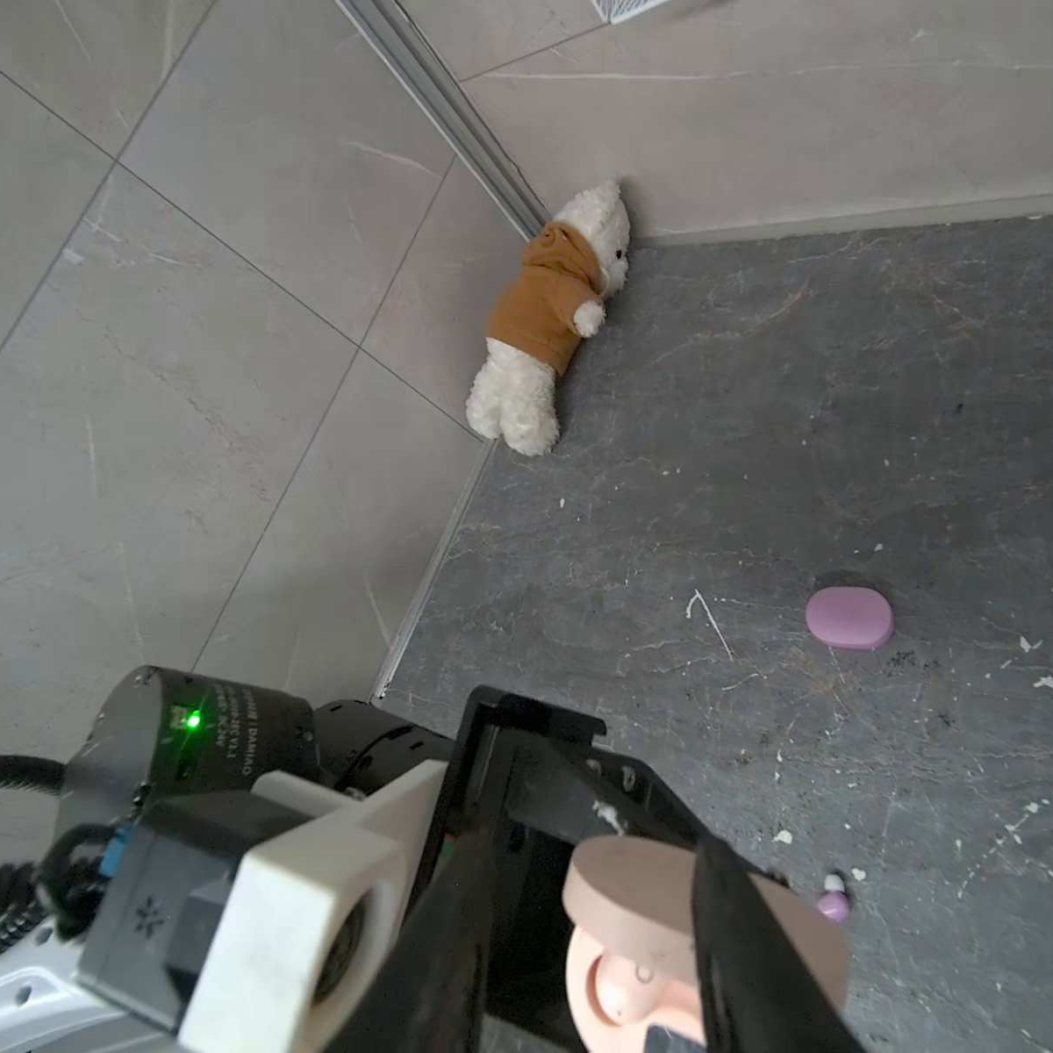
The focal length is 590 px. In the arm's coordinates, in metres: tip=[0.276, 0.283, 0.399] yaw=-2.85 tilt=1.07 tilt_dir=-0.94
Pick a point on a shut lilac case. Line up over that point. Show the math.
Shut lilac case: pixel (851, 619)
Spot straight below the gripper: (910, 878)
Offset right in the image ≈ -0.001 m
Offset up in the image ≈ 0.155 m
Image right, in the arm's axes = (cos(yaw), sin(yaw)) = (cos(-2.85), sin(-2.85)) = (-0.958, -0.287)
Image up, in the arm's axes = (-sin(yaw), cos(yaw)) = (0.287, -0.958)
Move = offset right * image right + offset up * image up = -0.001 * (-0.958, -0.287) + 0.155 * (0.287, -0.958) = (0.045, -0.148) m
New position = tip + move = (0.276, 0.283) + (0.045, -0.148) = (0.321, 0.135) m
Distance to move = sqrt(0.045^2 + (-0.148)^2) = 0.155 m
Already lined up (within 0.02 m)? 0.155 >= 0.02, so no
